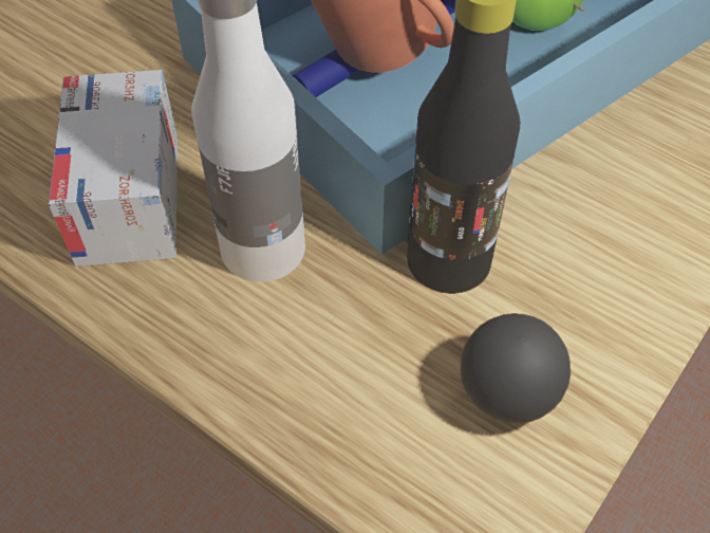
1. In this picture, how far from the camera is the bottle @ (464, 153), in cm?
50.5
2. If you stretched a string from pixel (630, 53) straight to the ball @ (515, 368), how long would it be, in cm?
30.4
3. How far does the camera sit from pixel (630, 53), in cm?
68.5
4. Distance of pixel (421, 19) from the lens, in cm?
66.8
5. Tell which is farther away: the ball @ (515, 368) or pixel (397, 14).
pixel (397, 14)
